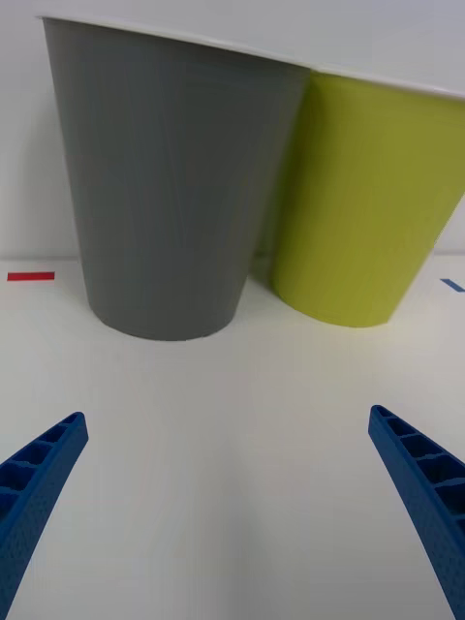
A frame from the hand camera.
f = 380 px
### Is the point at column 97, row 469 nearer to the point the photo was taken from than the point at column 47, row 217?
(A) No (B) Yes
B

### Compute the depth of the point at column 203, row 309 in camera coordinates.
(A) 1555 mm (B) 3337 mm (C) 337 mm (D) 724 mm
C

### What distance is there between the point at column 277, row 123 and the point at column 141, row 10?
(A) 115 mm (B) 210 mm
B

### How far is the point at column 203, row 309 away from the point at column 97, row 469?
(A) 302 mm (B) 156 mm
B

